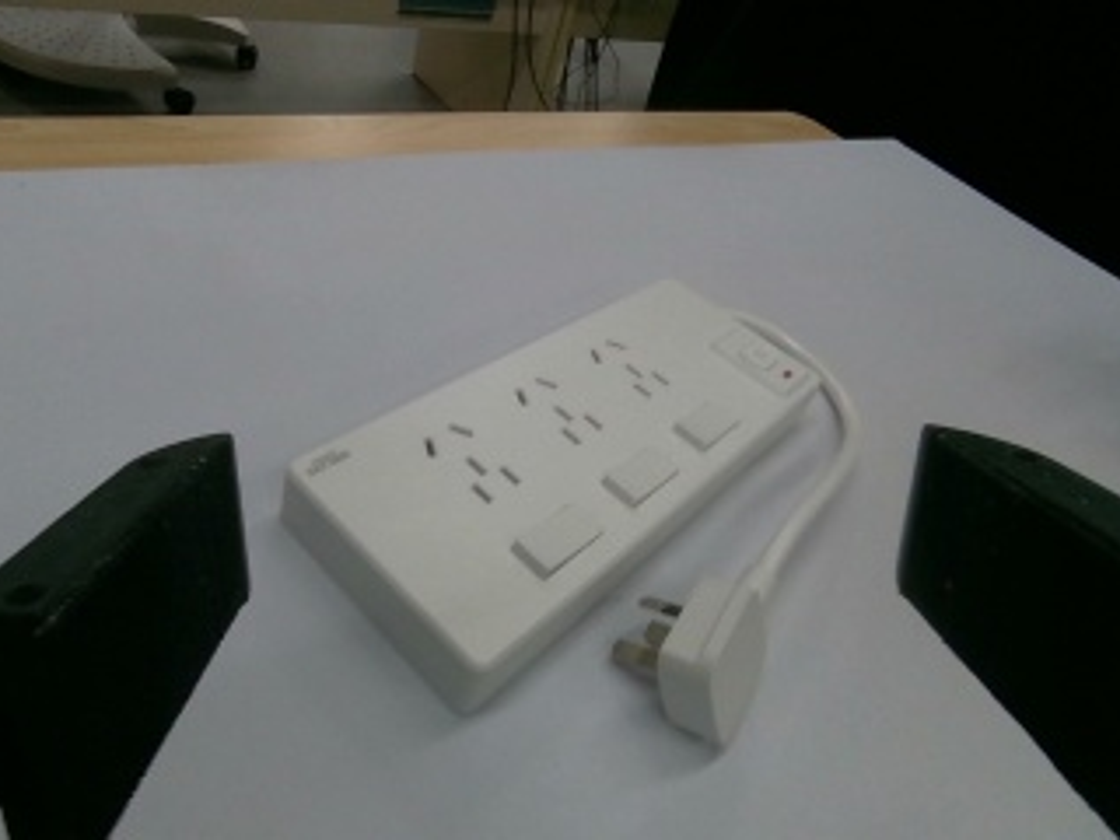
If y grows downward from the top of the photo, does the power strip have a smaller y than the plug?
Yes

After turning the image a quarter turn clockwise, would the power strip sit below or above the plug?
Above

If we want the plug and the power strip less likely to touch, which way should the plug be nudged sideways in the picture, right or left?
Right

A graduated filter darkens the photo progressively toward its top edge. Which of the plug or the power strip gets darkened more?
The power strip

